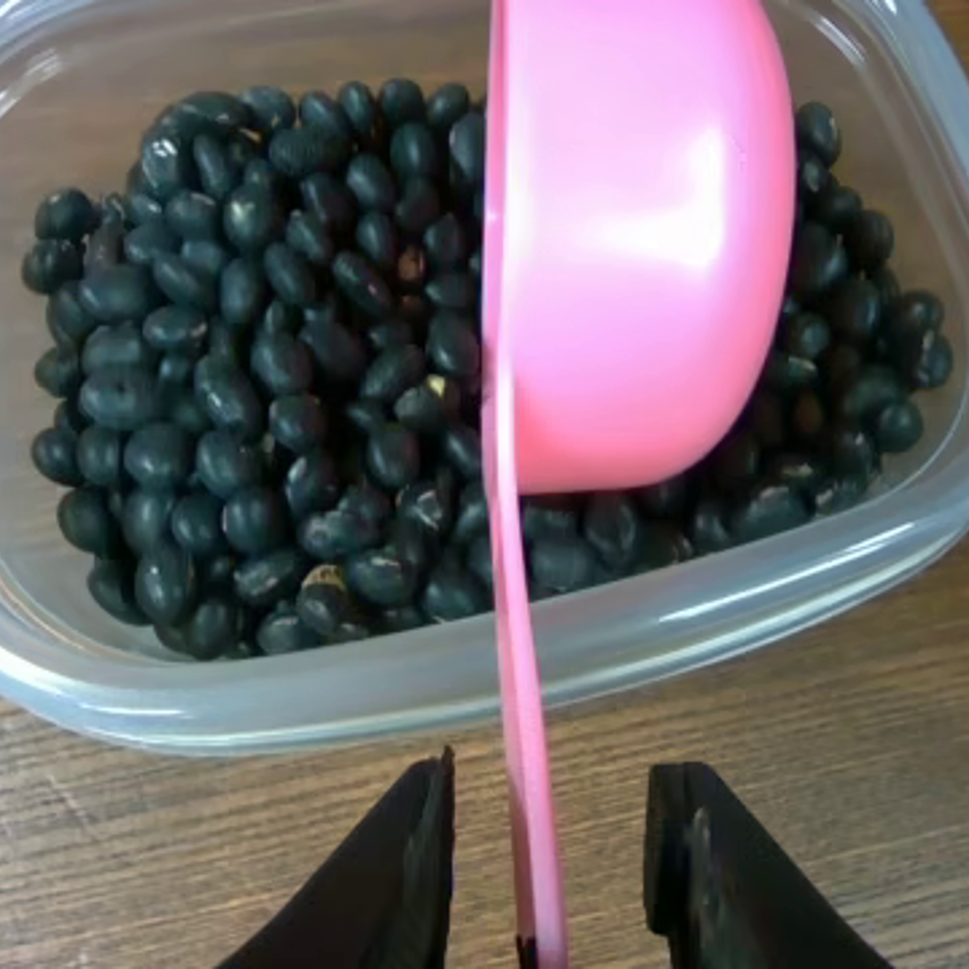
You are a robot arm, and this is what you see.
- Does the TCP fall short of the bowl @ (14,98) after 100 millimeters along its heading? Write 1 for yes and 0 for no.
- 0
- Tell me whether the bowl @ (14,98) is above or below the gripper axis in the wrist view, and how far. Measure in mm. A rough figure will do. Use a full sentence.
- Measured in the wrist cam image, the bowl @ (14,98)'s vertical distance from the end effector's aim line is 70 millimeters up.
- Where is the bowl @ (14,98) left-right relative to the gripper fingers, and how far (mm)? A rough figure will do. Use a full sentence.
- The arm's lateral step to align the jaws with the bowl @ (14,98) is 80 millimeters to the left.
